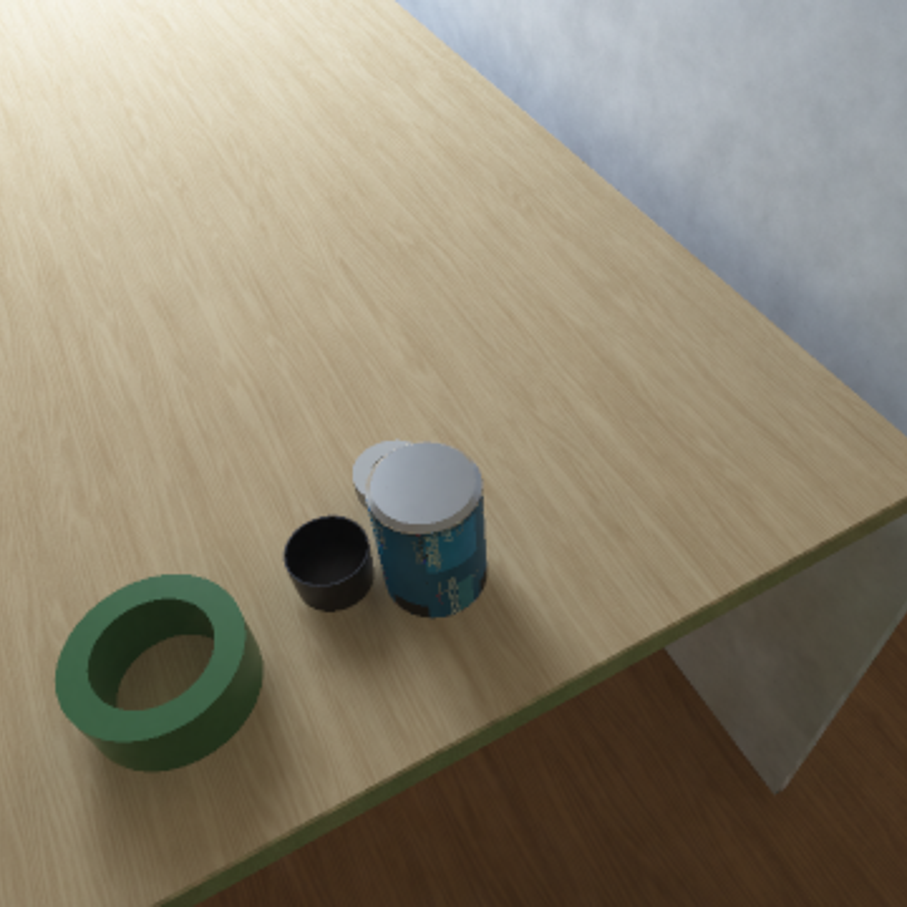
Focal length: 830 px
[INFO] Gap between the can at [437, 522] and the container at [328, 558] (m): 0.007
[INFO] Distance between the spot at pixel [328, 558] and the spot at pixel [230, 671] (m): 0.122
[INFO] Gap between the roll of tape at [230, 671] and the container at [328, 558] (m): 0.039
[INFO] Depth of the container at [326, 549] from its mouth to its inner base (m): 0.029
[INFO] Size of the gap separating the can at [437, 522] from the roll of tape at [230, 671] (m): 0.094
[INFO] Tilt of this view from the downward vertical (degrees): 41
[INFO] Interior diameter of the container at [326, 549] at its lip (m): 0.057
